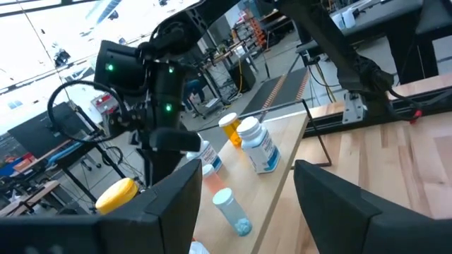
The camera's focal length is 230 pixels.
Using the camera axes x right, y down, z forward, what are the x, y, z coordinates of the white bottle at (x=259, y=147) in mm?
[48, 29, 352]

